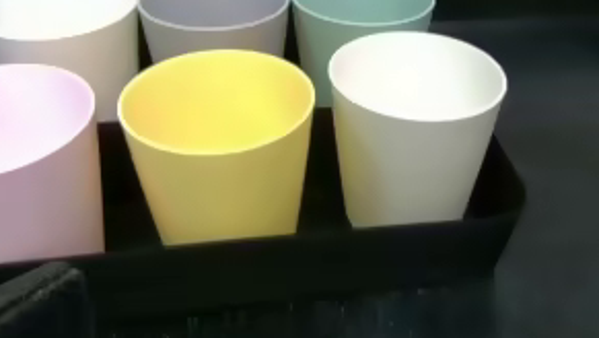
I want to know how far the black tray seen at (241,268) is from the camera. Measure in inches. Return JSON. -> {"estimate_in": 10.5}
